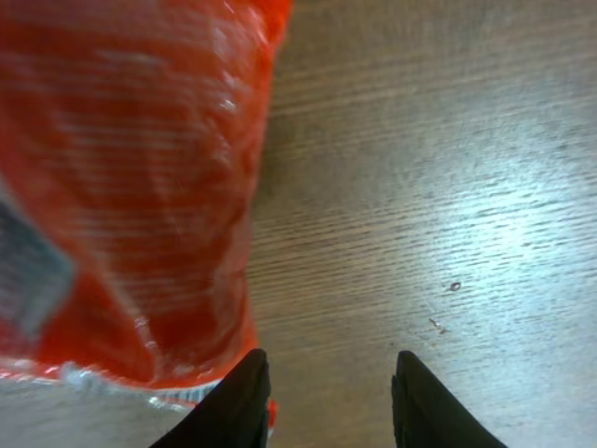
Operator: Let me know the depth of the surface at [326, 88]. I need it in mm. Format: JSON
Robot: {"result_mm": 113}
Operator: From where the camera is, is the surface at [546, 359] the more distant one compared to the surface at [294, 271]? Format: JSON
Robot: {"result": true}
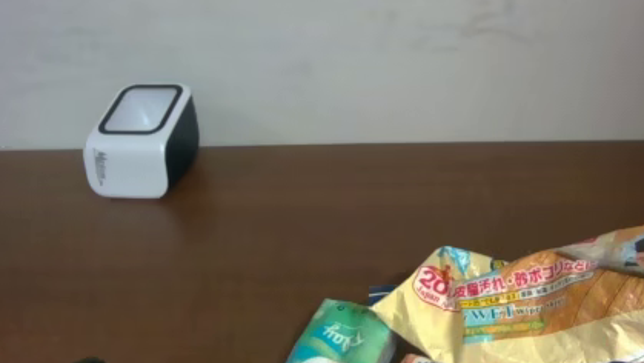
Operator: Let me know the depth of the surface at [126, 251]. I need it in mm. Format: JSON
Robot: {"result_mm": 448}
Operator: From where the camera is, is the surface at [88, 259] the more distant one compared to the surface at [57, 145]? Format: JSON
Robot: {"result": false}
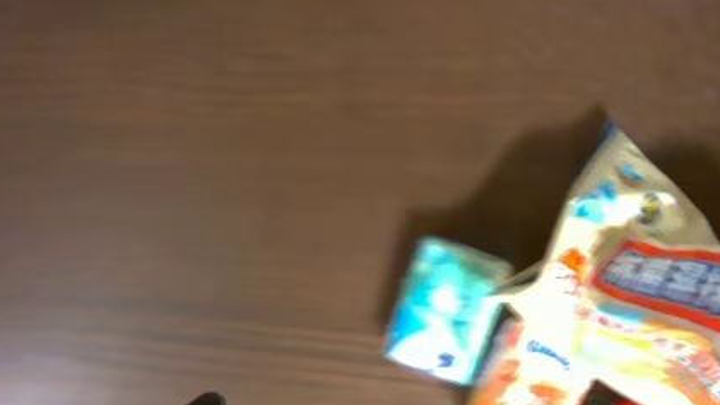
Operator: Let me know the depth of the surface at [426, 270]. I need it in mm. Format: JSON
Robot: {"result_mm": 311}
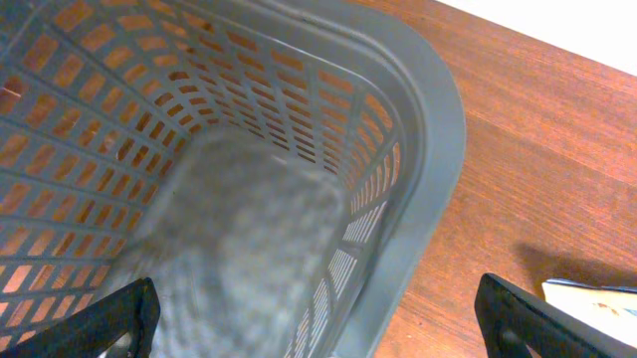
Operator: Let me know the depth of the surface at [454, 22]. I need it in mm. Format: JSON
Robot: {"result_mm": 475}
